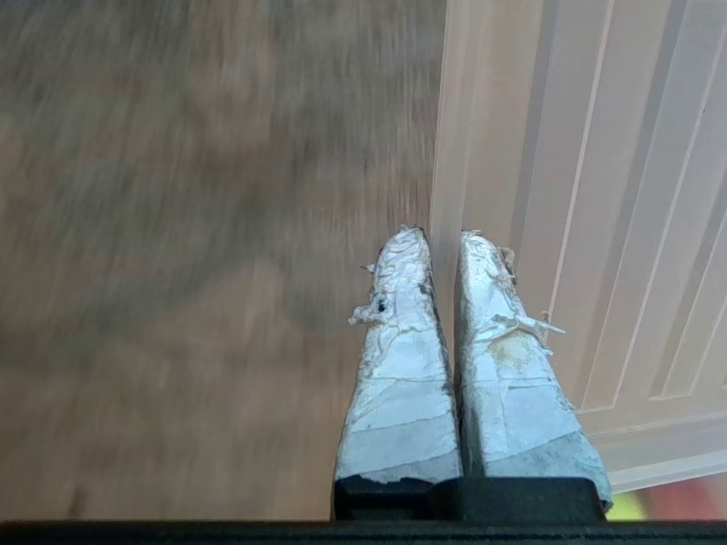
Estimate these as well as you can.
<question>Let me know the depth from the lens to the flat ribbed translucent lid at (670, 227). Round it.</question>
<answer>roughly 9 inches</answer>
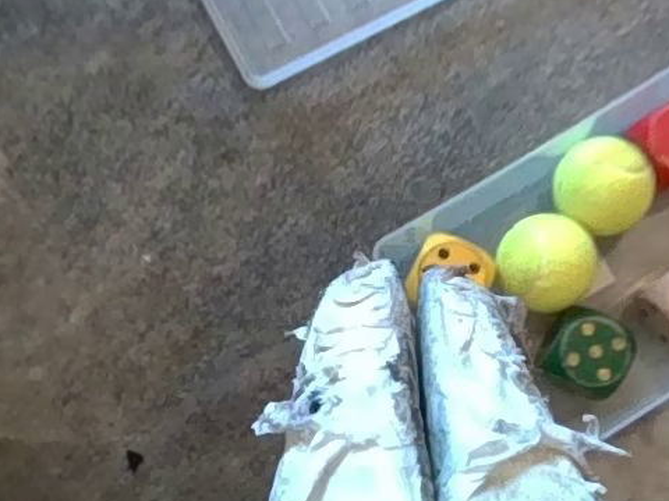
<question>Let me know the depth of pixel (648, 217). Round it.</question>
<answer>roughly 25 inches</answer>
